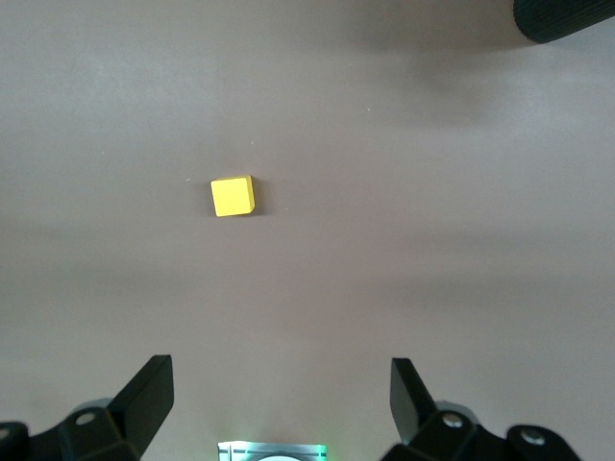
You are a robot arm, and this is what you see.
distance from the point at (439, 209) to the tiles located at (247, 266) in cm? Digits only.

not in the image

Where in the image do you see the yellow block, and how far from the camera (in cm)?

(233, 197), 51.8 cm

